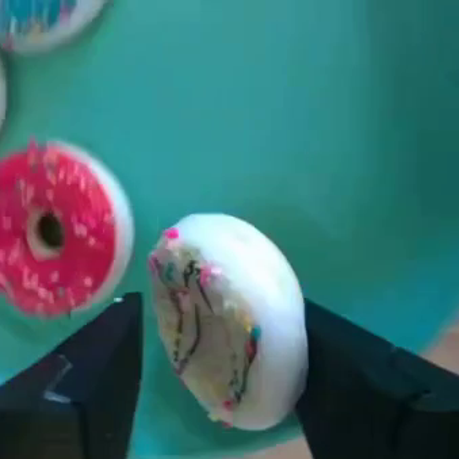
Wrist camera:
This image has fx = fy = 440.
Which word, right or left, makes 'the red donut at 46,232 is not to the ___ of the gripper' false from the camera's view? Left
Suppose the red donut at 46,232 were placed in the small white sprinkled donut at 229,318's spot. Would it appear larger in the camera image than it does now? Yes
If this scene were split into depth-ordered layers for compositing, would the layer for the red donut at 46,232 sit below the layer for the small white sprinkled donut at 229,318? Yes
